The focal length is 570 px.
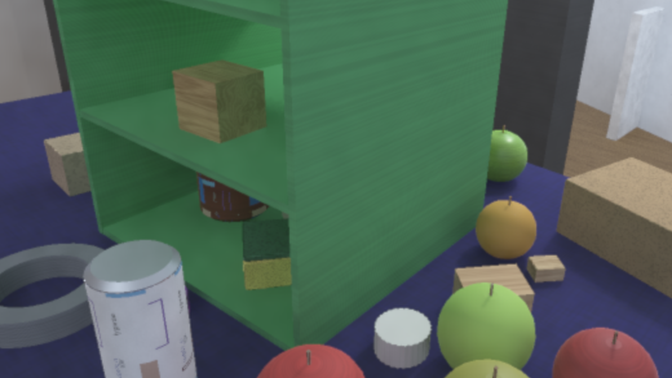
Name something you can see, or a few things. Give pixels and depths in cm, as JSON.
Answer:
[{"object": "can", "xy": [145, 341], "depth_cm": 37.1}, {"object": "cube", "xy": [220, 99], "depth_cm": 50.6}, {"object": "box", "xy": [653, 223], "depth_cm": 52.9}, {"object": "block", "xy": [546, 268], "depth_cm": 55.4}]

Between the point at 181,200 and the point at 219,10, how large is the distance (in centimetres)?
35.3

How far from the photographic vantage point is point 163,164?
0.685 meters

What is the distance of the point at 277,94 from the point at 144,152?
0.156 meters

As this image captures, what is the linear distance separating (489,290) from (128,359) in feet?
0.819

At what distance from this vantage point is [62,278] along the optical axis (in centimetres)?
59.1

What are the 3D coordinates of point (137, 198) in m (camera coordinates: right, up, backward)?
(-0.214, -0.009, -0.675)

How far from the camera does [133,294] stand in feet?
1.164

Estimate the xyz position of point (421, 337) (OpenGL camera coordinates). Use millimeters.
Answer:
(70, -120, -464)

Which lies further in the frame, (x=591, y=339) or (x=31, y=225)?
(x=31, y=225)

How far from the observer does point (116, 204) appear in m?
0.660

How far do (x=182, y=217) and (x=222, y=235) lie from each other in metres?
0.063

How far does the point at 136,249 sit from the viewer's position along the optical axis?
38.5 cm

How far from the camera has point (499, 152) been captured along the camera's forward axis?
0.724 metres

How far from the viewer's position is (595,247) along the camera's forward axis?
23.63 inches

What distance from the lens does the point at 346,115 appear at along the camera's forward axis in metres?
0.424

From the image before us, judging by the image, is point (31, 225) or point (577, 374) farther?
point (31, 225)
